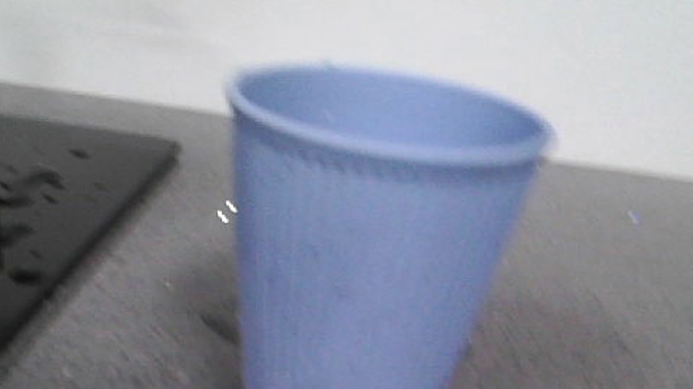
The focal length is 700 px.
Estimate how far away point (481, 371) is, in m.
0.277
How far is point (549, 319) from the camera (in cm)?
32.9
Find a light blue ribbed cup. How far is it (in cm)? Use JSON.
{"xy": [383, 182], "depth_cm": 15.5}
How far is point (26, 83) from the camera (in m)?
0.512
